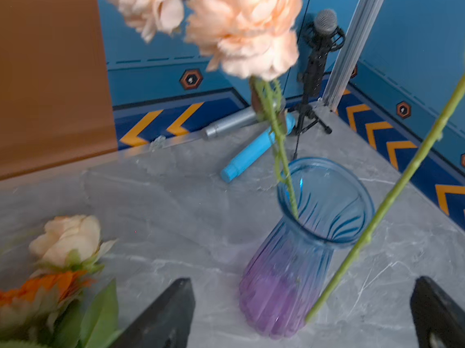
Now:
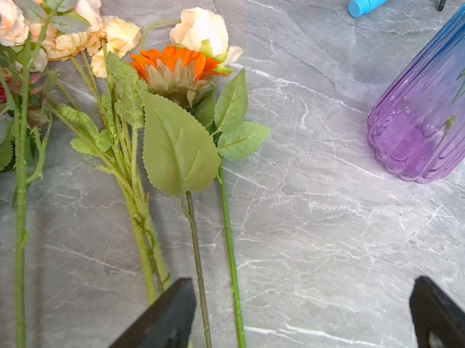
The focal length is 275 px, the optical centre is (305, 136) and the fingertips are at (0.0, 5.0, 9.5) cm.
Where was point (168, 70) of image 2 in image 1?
[25, 303]
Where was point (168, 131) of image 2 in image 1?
out of view
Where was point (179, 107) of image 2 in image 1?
[37, 347]
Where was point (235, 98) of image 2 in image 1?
[104, 310]
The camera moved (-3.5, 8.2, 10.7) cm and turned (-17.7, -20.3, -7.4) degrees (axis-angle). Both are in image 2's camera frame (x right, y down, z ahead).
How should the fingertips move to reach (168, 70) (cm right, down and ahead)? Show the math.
Match in image 1: (25, 303)
Lens distortion: small, but non-square pixels can throw off triangulation
Estimated depth: about 26.1 cm
Right of the camera: about -13.1 cm
Down from the camera: about -5.9 cm
From the fingertips = (right, down, depth) - fingertips = (-13.1, -5.9, 26.1) - (0.0, 5.0, 9.5) = (-13.1, -10.9, 16.6) cm
Between the fingers? no
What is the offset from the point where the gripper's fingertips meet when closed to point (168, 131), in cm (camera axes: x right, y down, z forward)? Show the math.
Match in image 1: out of view, so can't triangulate
Estimated depth: about 25.1 cm
Right of the camera = (x - centre x) * depth / focal length = (168 - 305) * 25.1 / 275 = -12.5 cm
Down from the camera = (y - centre y) * depth / focal length = (131 - 136) * 25.1 / 275 = -0.5 cm
From the fingertips = (right, down, depth) - fingertips = (-12.5, -0.5, 25.1) - (0.0, 5.0, 9.5) = (-12.5, -5.5, 15.6) cm
Between the fingers? no
